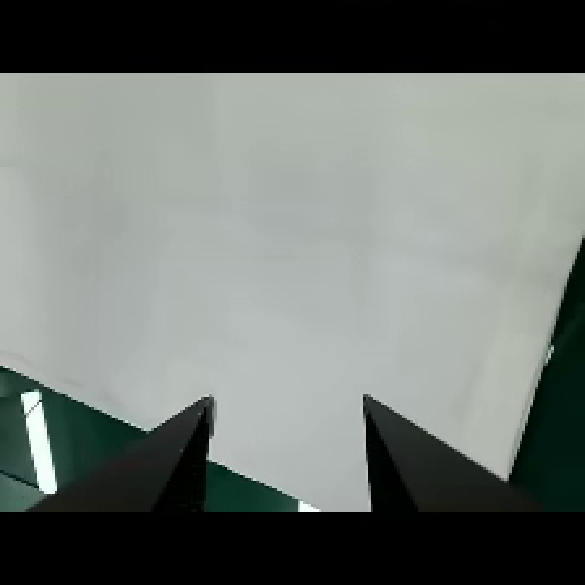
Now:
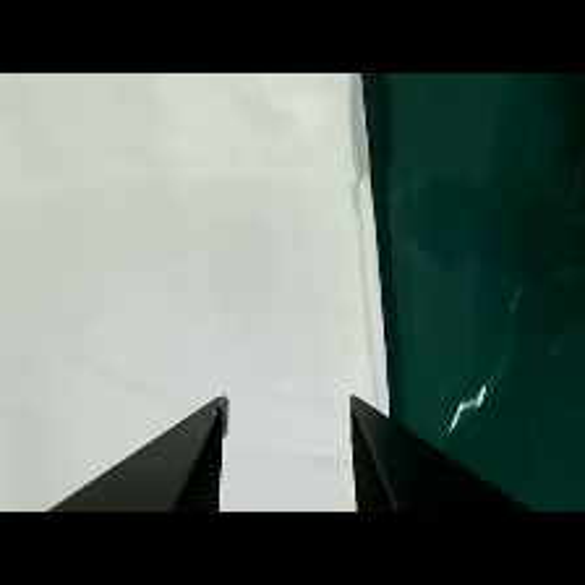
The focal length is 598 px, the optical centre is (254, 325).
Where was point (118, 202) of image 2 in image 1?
out of view
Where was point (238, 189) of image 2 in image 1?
out of view
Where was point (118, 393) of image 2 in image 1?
[222, 168]
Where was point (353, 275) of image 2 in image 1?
out of view
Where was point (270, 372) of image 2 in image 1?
[425, 136]
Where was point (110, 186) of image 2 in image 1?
out of view
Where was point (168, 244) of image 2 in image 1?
out of view
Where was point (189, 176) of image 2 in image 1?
out of view
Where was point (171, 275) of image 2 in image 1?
out of view
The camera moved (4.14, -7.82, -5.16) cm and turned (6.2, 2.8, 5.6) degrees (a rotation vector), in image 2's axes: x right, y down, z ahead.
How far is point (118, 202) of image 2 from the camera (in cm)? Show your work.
Match in image 1: out of view, so can't triangulate
Estimated depth ~ 29.5 cm
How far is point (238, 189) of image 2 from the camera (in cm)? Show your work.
Match in image 1: out of view, so can't triangulate
Estimated depth ~ 27.3 cm
